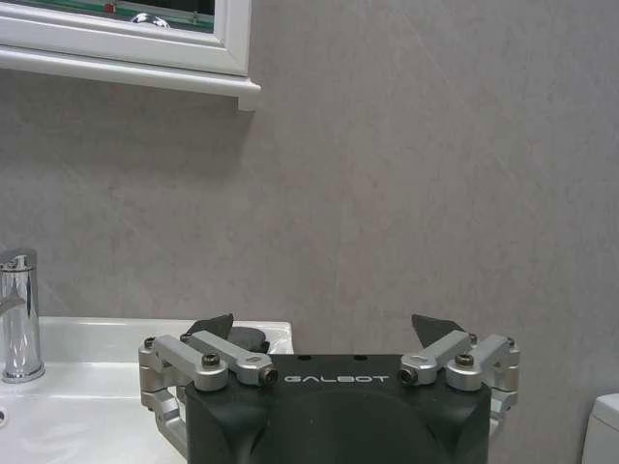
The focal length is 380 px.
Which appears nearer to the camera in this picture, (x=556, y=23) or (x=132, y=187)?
(x=132, y=187)

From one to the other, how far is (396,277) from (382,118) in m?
0.30

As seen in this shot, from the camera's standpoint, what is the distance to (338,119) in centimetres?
67.2

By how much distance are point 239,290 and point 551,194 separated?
0.65 meters

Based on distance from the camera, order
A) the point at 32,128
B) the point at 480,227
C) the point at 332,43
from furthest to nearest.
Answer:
1. the point at 480,227
2. the point at 332,43
3. the point at 32,128

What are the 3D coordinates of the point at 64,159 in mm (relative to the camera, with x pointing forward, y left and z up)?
(587, 375, 115)

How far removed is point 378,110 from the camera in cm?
68.3

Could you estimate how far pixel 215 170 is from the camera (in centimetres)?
64.5

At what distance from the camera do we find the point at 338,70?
0.66m

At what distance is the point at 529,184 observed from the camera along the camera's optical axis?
0.75 meters

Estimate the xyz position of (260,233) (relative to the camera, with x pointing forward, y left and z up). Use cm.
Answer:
(67.8, 7.8, 0.0)

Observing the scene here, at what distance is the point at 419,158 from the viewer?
2.334 feet

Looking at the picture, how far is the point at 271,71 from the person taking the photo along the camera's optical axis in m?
0.64

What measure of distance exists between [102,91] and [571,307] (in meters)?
0.99

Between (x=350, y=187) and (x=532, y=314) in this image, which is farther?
(x=532, y=314)

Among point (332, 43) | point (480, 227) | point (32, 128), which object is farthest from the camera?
point (480, 227)

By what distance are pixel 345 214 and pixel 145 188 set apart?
0.35m

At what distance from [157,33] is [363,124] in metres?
0.36

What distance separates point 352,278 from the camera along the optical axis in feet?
2.37

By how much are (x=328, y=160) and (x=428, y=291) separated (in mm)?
329

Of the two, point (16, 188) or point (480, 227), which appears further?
point (480, 227)

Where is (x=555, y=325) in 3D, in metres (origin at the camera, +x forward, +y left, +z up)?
(0.811, -0.543, -0.199)

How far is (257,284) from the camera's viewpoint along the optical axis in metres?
0.69
